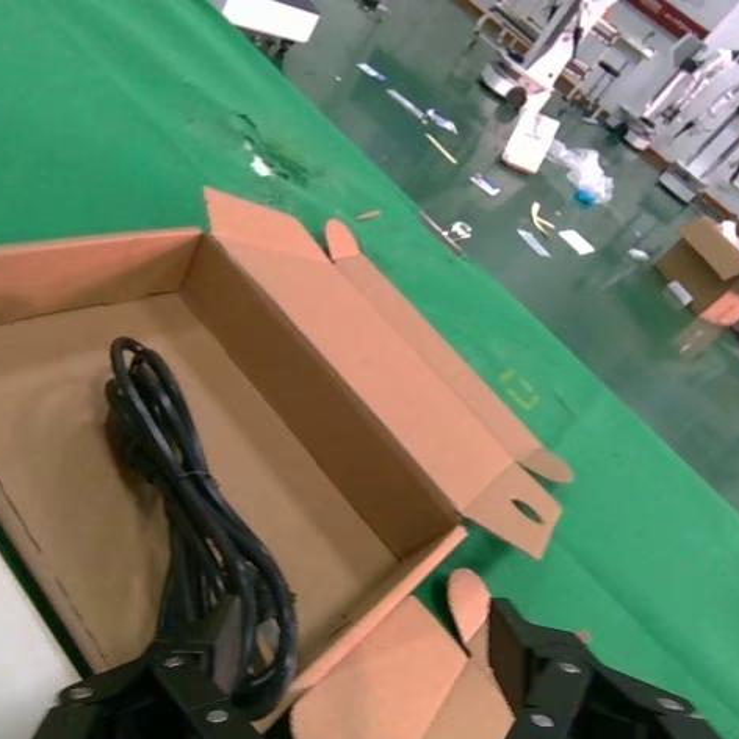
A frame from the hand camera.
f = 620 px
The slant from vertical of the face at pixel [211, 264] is 7°.
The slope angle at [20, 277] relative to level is 86°.
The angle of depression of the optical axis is 34°.
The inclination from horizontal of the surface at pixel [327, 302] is 17°.
